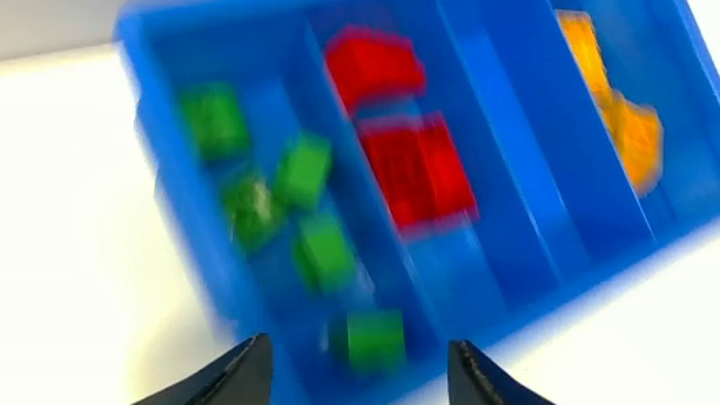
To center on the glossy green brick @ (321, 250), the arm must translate left.
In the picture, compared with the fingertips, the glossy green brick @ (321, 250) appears higher.
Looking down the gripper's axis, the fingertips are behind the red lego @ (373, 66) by 20.3 cm.
